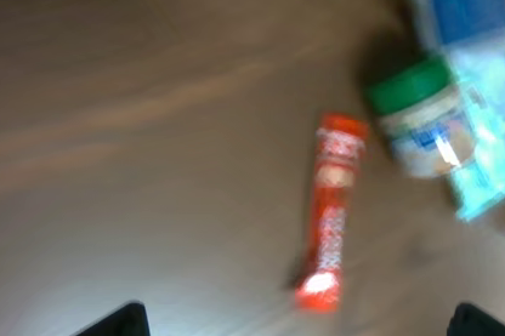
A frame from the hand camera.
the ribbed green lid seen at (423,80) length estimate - 6 cm
